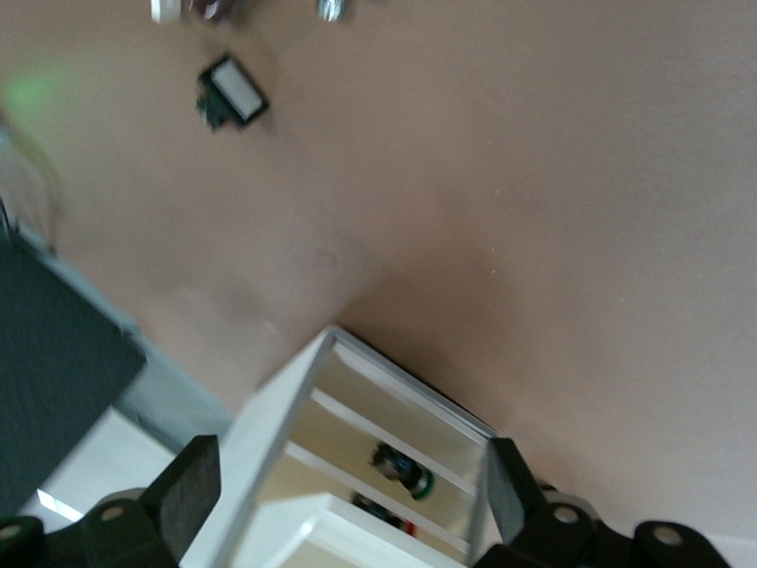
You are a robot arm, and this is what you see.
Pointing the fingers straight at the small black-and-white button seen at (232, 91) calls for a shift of 10.6 centimetres left and 19.7 centimetres up.
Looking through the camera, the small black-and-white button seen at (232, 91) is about 35.2 centimetres away.
